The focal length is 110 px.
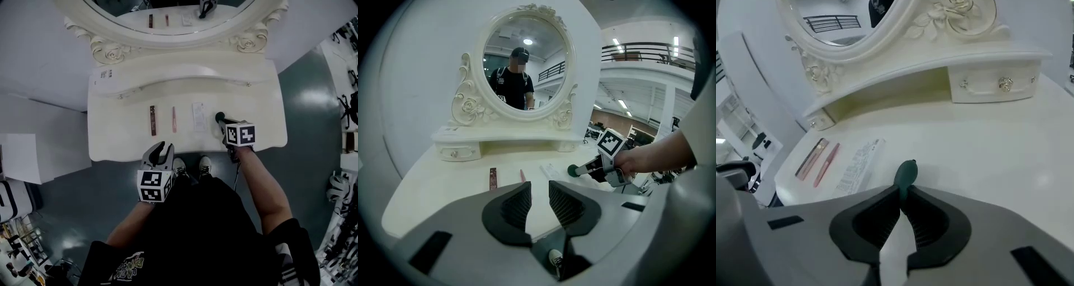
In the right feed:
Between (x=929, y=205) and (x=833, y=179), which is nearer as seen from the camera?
(x=929, y=205)

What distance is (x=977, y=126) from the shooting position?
135mm

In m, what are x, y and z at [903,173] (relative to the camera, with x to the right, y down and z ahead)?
(0.008, 0.031, 0.113)

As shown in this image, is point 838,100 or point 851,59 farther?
point 838,100

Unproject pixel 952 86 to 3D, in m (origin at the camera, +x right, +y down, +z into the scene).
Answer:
(0.100, -0.099, 0.163)

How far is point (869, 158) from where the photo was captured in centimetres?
17.6

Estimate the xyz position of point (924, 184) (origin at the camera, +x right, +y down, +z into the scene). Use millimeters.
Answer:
(33, 48, 122)

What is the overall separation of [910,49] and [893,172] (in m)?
0.279

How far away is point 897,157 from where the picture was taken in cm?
16.6

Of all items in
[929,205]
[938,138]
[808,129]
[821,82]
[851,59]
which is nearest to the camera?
[929,205]

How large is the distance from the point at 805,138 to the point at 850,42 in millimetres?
474

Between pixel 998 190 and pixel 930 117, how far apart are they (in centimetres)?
15.3

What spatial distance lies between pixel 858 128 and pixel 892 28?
26.1 cm

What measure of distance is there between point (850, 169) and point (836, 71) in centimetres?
35.6

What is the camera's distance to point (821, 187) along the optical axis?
19.5cm

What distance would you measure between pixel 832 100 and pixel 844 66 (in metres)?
0.134

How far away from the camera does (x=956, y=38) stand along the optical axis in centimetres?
15.6

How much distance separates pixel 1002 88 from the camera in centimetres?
11.6

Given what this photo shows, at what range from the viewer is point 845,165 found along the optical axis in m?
0.207

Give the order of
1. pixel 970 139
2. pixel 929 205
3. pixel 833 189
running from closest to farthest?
1. pixel 929 205
2. pixel 970 139
3. pixel 833 189

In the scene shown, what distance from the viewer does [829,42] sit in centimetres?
26.5

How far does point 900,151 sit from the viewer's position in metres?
0.171

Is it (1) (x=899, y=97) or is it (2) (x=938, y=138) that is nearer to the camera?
(2) (x=938, y=138)
